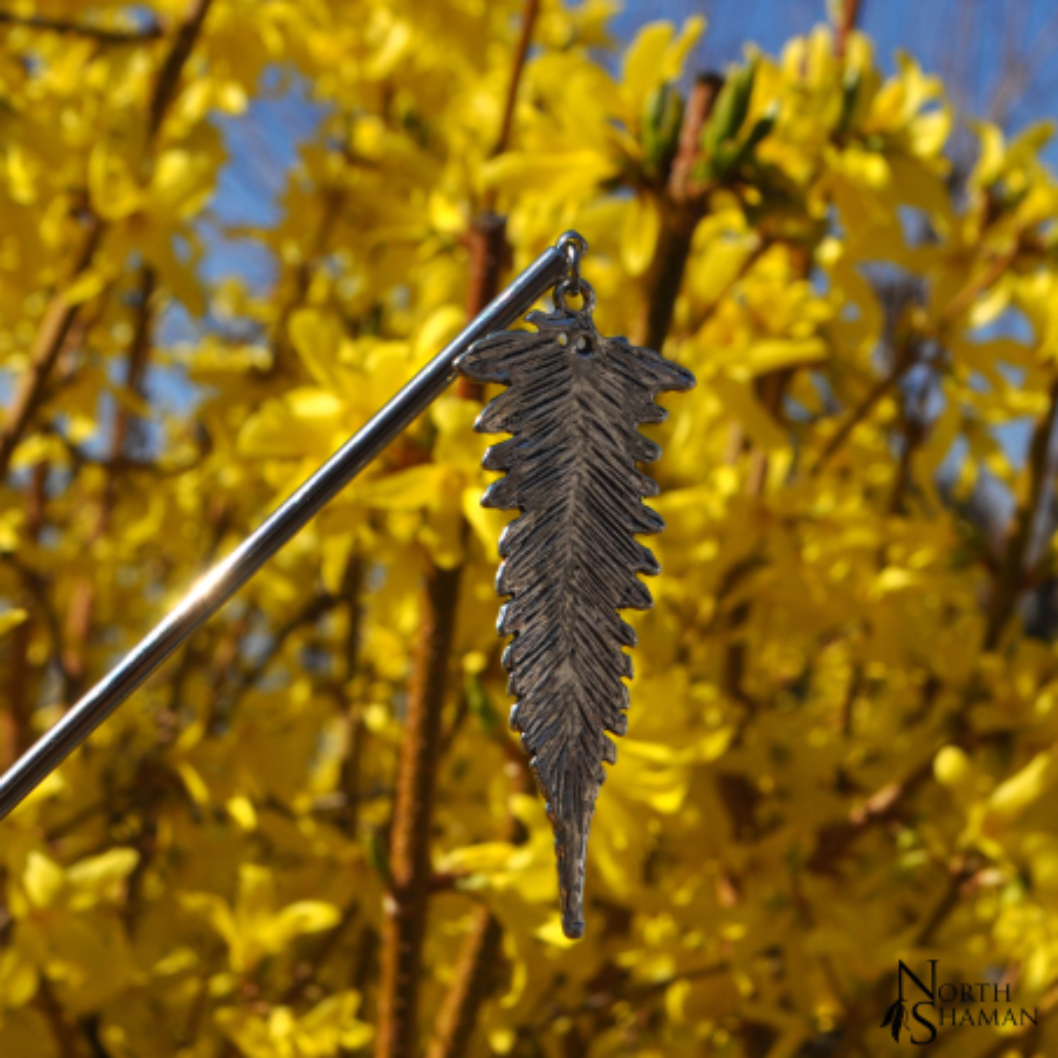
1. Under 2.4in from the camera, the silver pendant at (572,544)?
no
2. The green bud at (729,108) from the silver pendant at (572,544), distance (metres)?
0.059
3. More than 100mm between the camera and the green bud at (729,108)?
yes
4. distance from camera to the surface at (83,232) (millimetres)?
243
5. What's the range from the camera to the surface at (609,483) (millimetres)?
149
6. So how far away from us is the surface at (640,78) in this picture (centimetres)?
19.7
